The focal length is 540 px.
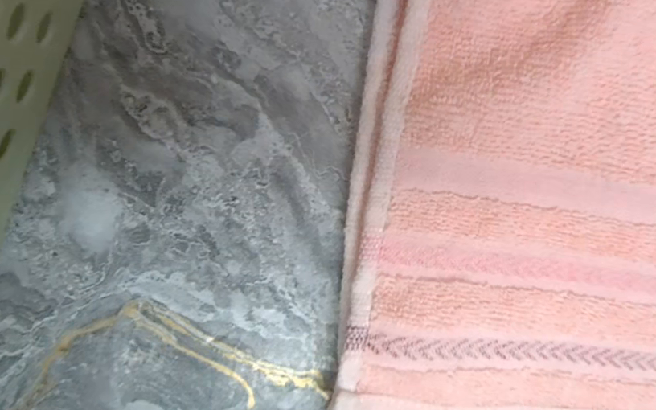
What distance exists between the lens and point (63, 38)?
0.552ft

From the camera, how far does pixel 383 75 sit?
18.1cm

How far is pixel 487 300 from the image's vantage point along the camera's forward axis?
0.638ft

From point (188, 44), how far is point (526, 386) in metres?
0.16

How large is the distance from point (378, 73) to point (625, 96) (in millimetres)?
94

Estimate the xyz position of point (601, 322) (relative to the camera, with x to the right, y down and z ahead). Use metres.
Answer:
(0.107, 0.044, 0.197)

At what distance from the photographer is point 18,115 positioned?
16.0 cm

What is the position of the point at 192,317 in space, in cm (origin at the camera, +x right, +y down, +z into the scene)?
(-4.0, 3.3, 19.3)

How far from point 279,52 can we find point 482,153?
0.07 meters

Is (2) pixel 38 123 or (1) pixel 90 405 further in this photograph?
(1) pixel 90 405

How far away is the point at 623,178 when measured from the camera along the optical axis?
18.7 centimetres

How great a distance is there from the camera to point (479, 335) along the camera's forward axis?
0.20 metres

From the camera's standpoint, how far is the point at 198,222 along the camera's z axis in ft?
0.62

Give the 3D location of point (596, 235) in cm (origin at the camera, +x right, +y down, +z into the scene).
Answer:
(10.3, 1.2, 19.1)

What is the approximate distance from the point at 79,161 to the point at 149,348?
0.06 metres

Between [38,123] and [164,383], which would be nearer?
[38,123]

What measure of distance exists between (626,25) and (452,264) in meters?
0.10

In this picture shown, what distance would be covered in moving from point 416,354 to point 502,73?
0.10 m

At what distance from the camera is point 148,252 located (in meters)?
0.19

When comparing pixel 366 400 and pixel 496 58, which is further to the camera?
pixel 366 400

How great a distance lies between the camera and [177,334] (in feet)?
0.64
